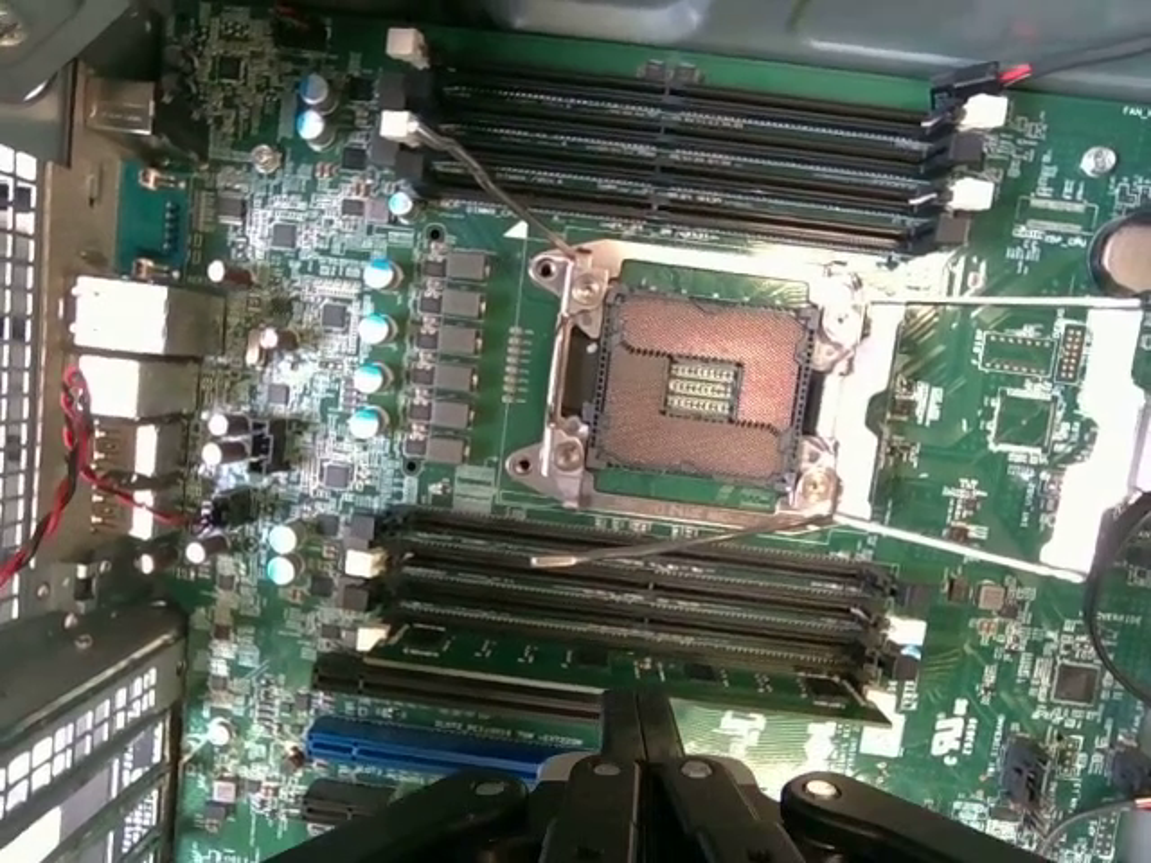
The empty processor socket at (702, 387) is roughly 59 mm across.
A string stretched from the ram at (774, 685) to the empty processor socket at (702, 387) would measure 85 mm.
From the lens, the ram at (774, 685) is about 193 mm away.
